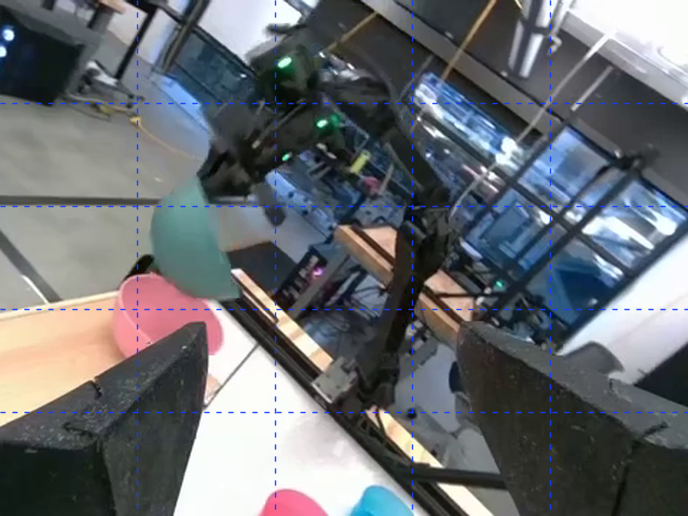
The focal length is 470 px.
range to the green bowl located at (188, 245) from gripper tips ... 17.4in
